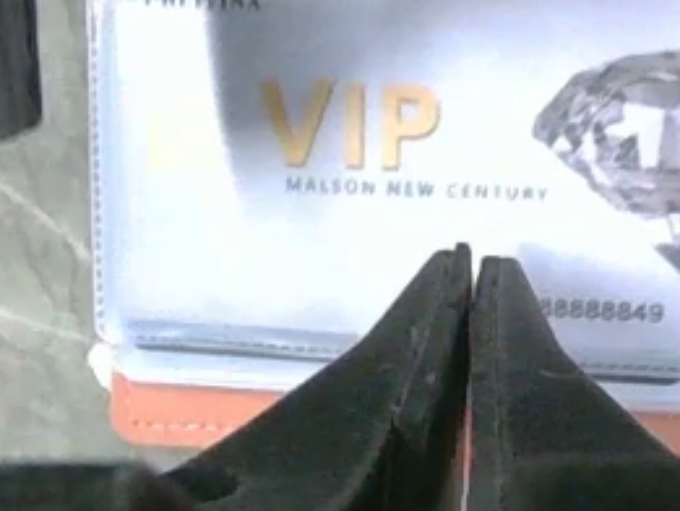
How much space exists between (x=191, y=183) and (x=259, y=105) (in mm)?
16

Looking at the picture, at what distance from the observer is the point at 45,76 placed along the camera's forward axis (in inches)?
7.64

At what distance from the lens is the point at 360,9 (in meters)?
0.16

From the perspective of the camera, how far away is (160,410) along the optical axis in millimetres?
192

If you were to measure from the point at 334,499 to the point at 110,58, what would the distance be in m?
0.12

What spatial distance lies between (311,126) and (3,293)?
2.82 inches

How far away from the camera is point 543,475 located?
34 mm

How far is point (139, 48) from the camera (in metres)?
0.17

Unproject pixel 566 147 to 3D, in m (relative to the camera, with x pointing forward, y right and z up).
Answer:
(0.156, 0.032, 0.015)

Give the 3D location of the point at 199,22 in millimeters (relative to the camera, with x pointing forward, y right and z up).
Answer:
(169, -20, 35)

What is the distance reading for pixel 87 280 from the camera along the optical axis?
202mm

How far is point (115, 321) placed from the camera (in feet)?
0.61

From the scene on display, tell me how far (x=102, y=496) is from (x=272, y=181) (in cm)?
13.6

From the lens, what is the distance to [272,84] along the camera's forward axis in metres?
0.17

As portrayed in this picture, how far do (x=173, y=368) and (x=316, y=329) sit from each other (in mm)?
26

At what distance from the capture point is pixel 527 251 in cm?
16.0

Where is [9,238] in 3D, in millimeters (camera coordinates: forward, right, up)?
(204, -56, 4)

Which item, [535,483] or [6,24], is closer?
[535,483]

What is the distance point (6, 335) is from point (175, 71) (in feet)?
0.21
